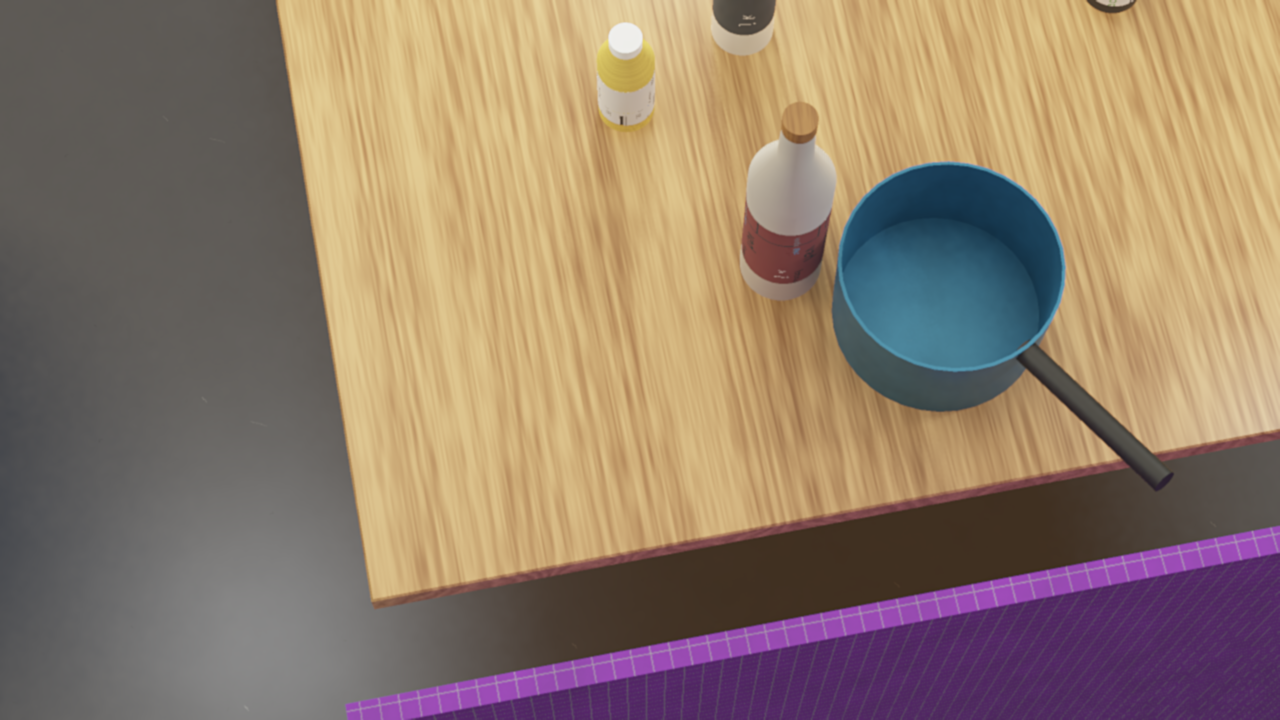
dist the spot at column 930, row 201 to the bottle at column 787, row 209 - 0.22 m
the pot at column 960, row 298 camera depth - 2.18 m
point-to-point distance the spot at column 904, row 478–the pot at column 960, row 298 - 0.18 m
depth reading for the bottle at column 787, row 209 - 2.00 m
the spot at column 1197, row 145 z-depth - 2.24 m
